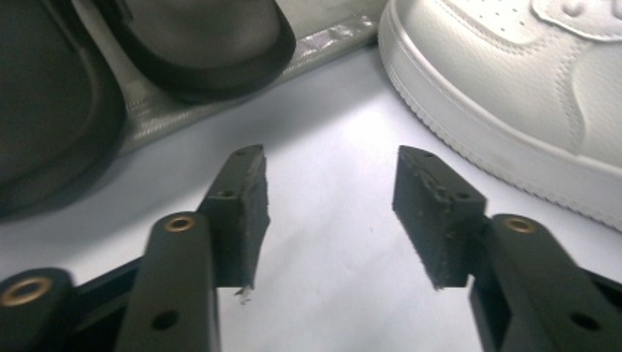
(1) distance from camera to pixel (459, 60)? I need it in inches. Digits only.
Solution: 6.1
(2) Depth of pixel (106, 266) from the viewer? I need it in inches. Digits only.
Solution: 5.3
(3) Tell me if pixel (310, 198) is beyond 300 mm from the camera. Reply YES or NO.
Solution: NO.
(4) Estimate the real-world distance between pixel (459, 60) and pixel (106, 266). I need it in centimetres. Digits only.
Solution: 18.7
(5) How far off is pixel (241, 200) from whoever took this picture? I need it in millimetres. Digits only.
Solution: 78
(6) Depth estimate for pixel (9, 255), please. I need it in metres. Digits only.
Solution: 0.134
